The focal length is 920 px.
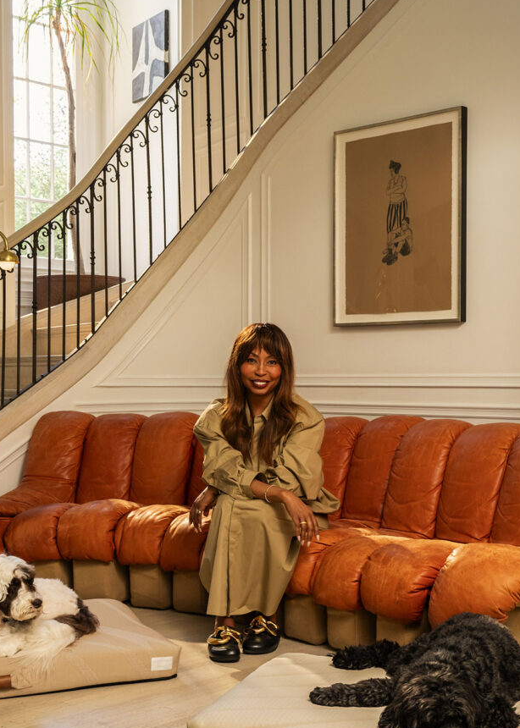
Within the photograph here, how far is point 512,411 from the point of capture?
4382 mm

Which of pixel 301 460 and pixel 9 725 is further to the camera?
pixel 301 460

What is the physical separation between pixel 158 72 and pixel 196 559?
202 inches

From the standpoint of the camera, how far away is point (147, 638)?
3356mm

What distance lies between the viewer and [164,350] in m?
5.59

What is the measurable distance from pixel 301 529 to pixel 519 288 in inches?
67.3

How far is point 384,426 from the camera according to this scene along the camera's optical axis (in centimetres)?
435

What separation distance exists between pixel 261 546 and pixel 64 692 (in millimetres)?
916

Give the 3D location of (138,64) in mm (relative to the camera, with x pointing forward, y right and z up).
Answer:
(8189, -1069, 2629)

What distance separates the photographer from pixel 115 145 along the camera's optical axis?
5619 millimetres

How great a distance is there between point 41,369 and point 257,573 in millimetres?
2854

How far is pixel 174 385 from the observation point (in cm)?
558

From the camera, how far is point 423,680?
235 cm

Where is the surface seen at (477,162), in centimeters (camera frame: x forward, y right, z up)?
(455, 105, 98)

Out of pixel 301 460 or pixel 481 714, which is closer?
pixel 481 714

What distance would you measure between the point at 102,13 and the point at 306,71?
327 cm

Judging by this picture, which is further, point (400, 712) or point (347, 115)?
point (347, 115)

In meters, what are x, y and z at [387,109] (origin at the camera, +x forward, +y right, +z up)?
(4.93, 0.67, 1.34)

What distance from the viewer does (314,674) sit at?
294cm

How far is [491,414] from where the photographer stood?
14.6 feet

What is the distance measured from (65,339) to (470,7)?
321 cm

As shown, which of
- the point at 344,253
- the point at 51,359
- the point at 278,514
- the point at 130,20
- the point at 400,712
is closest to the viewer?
the point at 400,712

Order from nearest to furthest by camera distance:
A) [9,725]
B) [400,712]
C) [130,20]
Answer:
[400,712], [9,725], [130,20]
